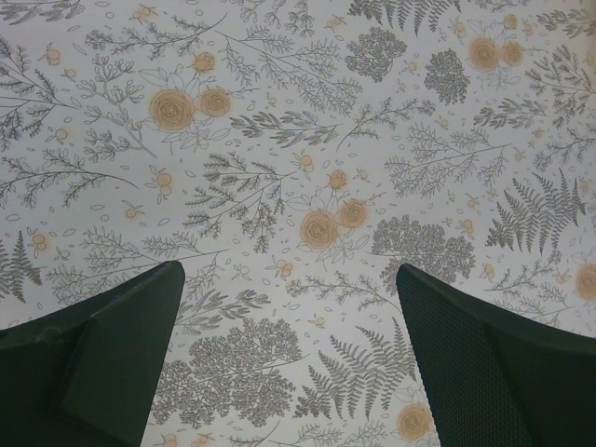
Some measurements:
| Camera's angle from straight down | 15 deg |
